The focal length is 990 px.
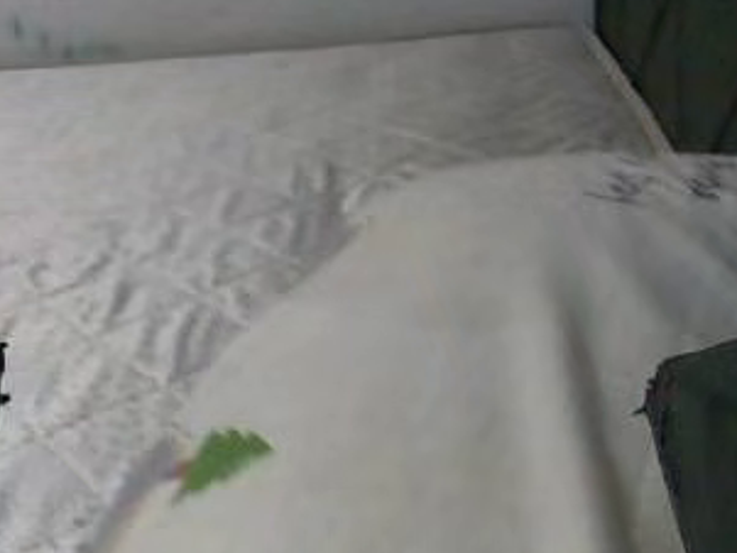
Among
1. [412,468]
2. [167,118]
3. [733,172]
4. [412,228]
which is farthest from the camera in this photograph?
[167,118]

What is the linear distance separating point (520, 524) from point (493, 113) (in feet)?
2.753

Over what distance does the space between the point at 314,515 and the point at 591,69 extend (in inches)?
38.94

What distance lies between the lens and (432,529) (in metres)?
0.334

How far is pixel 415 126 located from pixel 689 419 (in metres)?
1.036

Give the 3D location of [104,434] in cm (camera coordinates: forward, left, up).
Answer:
(64.7, 17.5, -10.5)

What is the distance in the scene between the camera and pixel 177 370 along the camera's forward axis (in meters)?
0.714

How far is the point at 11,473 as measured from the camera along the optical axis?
0.614 metres

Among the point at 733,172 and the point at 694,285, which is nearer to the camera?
the point at 694,285

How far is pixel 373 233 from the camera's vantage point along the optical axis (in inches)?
20.26

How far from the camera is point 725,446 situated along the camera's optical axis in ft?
0.306

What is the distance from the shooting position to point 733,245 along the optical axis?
0.524 metres

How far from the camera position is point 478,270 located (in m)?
0.468

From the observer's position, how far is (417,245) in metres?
0.494

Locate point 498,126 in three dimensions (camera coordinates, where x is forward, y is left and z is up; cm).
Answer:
(110.2, -13.6, 15.9)

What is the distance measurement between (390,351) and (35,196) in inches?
27.93

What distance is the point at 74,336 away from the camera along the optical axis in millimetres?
763

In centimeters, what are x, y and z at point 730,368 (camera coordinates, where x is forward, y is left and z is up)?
(9.7, -3.3, -0.9)

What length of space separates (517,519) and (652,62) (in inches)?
32.99

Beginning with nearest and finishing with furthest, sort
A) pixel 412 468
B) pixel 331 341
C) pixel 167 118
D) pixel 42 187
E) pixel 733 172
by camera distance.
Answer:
pixel 412 468
pixel 331 341
pixel 733 172
pixel 42 187
pixel 167 118

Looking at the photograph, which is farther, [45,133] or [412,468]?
[45,133]

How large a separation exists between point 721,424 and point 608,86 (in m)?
1.131

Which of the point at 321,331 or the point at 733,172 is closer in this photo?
the point at 321,331
